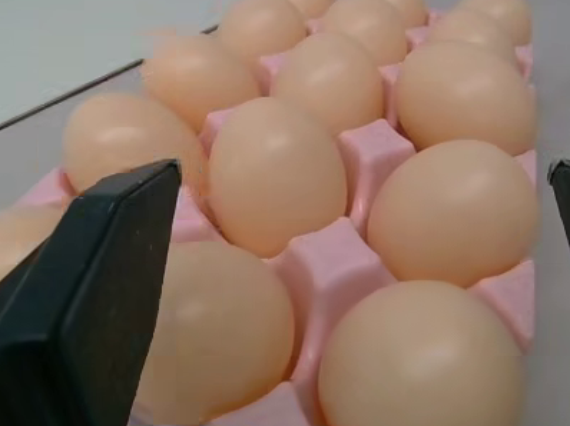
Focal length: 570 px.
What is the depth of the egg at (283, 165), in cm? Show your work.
Physical size ≈ 3.8 cm
Edges: (212, 205), (331, 139)
Apparent size = √((331 − 212)² + (205 − 139)²) = 136 px
Distance = focal length × physical size ÷ apparent size = 570 × 3.8 ÷ 136 = 15.9 cm
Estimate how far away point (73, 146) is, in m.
0.160
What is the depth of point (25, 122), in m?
0.245
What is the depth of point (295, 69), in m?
0.187
